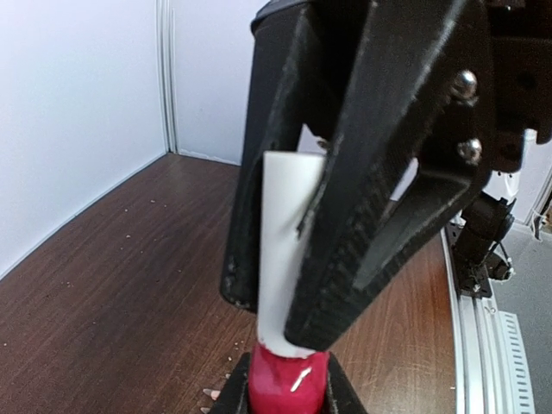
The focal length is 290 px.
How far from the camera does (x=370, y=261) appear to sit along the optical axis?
0.061m

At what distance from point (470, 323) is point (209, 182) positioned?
570 millimetres

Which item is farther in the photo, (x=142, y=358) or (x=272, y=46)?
(x=142, y=358)

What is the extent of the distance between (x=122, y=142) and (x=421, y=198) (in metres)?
0.711

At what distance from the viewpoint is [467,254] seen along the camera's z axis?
1.429ft

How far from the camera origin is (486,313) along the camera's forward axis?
0.356m

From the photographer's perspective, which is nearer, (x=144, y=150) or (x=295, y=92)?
(x=295, y=92)

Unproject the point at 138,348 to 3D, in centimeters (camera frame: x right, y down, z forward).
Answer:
(-17.5, 16.0, 29.6)

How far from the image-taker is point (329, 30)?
0.209 feet

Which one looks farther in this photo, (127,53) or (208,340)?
(127,53)

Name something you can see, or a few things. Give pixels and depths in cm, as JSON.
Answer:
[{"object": "small red bottle", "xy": [286, 383], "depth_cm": 6.1}, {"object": "cap", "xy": [289, 250], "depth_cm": 5.6}]

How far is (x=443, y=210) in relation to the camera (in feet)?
0.224

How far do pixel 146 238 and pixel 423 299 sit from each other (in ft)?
1.509

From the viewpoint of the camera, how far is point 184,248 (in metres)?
0.449

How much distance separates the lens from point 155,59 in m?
0.636

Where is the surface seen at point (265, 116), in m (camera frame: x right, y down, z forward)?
(-0.004, -0.022, 0.061)

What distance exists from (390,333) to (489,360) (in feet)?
0.506

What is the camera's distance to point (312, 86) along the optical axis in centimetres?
6.7
